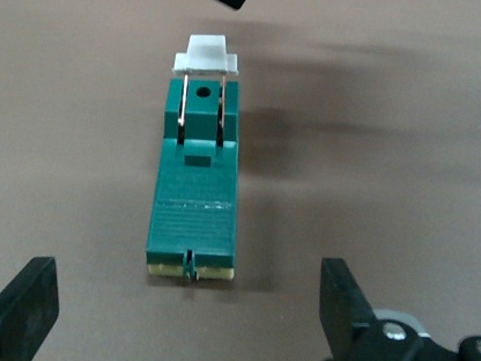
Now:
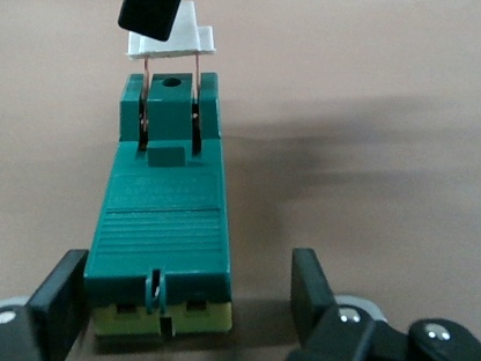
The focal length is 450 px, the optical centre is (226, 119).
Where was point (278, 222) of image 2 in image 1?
[272, 199]
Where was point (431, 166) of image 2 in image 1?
[396, 160]
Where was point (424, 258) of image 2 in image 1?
[367, 241]
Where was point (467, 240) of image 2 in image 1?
[401, 230]
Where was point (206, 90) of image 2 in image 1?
[229, 104]
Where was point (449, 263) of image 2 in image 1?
[382, 246]
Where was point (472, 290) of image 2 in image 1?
[391, 269]
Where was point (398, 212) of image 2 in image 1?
[359, 200]
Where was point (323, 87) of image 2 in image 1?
[330, 63]
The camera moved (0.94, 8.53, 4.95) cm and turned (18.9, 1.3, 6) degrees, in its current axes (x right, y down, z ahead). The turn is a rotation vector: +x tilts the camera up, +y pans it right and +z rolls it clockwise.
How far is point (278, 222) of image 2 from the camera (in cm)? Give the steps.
Same point in image 1: (272, 199)
Lens distortion: small
With the camera's turn undone = (272, 199) rotated by (-18.9, -1.3, -6) degrees = (284, 362)
Parallax in y = 362 - 222 = 140 px
Pixels from centre = 362 - 119 = 243 px
Depth = (focal length * move down - pixels from centre * move ahead) / parallax = (450 * 8.53 - 243 * 4.95) / 140 = (3838.5 - 1202.85) / 140 = 2635.65 / 140 = 18.8 cm
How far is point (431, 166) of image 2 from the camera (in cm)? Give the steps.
Same point in image 1: (396, 160)
Lens distortion: small
With the camera's turn undone = (396, 160) rotated by (-18.9, -1.3, -6) degrees = (410, 299)
Parallax in y = 299 - 166 = 133 px
Pixels from centre = 299 - 119 = 180 px
Depth = (focal length * move down - pixels from centre * move ahead) / parallax = (450 * 8.53 - 180 * 4.95) / 133 = (3838.5 - 891) / 133 = 2947.5 / 133 = 22.2 cm
